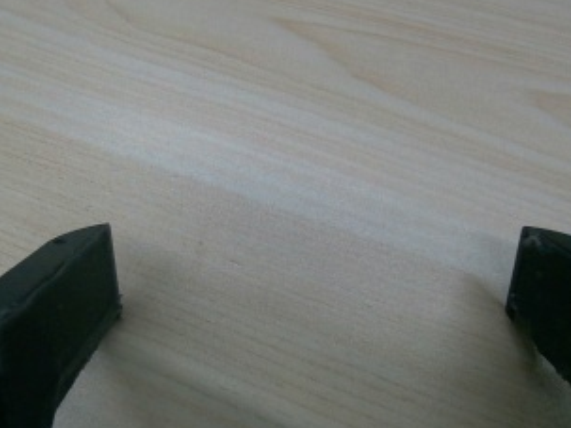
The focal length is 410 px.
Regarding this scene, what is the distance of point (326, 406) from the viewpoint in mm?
90

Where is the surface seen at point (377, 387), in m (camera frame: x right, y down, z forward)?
(0.021, 0.039, 0.092)

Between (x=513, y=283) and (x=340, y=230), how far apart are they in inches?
1.63

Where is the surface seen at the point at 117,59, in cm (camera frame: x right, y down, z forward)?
(-5.6, -5.2, 13.5)

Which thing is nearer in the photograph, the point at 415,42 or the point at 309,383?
the point at 309,383

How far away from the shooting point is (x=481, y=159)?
12.0 cm

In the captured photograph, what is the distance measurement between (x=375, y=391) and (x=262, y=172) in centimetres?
6.3

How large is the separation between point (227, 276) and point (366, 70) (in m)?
0.08

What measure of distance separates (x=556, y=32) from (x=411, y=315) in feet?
0.39

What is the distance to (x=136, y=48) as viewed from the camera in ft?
0.45

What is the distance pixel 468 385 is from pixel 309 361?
3.6 centimetres

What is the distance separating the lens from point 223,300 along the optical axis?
0.10m

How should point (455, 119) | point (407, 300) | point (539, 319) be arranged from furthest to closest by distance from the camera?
point (455, 119) → point (407, 300) → point (539, 319)

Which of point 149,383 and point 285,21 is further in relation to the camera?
point 285,21

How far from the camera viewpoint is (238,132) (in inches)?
4.81

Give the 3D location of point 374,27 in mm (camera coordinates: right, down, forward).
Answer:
(31, -66, 144)

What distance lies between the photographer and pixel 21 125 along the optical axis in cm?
12.2

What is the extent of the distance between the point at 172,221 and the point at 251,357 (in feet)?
0.13

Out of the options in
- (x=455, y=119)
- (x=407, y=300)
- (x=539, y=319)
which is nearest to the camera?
(x=539, y=319)

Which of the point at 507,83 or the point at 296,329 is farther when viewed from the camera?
the point at 507,83

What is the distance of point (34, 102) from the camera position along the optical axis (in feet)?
0.41

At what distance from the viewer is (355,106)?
0.420 feet

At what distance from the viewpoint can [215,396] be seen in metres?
0.09
